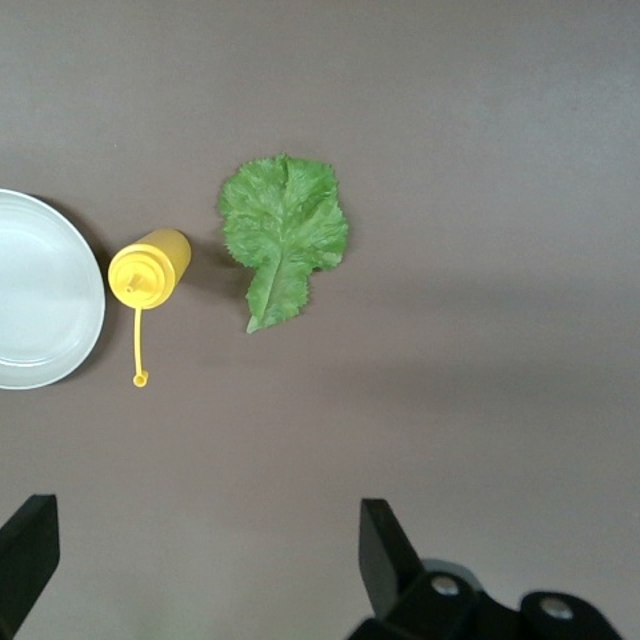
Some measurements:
<question>Which side of the image would the yellow squeeze bottle move toward on its way to the leaf, the left or the right?</question>
<answer>Right.</answer>
<question>Looking at the gripper camera image, is the leaf wider than 4.8 cm?</question>
<answer>Yep.</answer>
